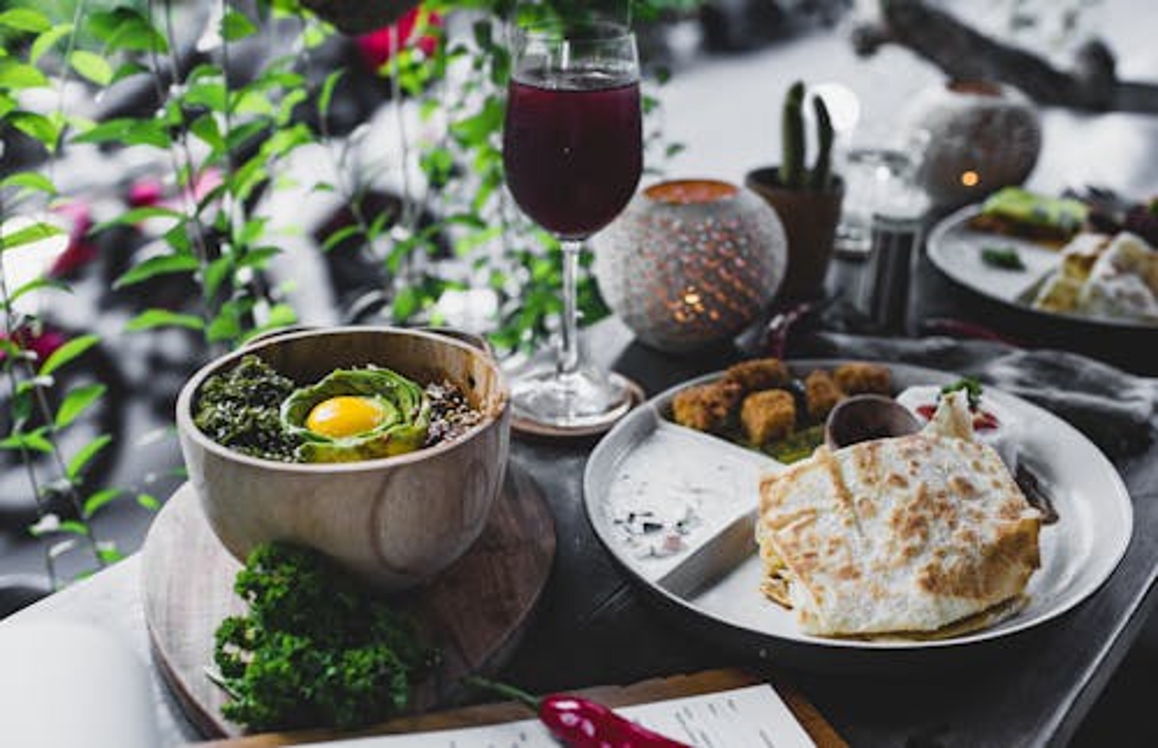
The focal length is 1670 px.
How far into the scene is the wooden tray at (443, 605), counting from the camera?
1. 7 inches
2. 31 inches
3. 15 inches
2. 31 inches

How far is the quesadilla wedge at (899, 533) from me, looking through this camera?
1. 67 inches
2. 30 inches
2. 30 inches

is the wooden bowl behind the food plate on table at (719, 501) depth-wise
1. No
2. Yes
1. No

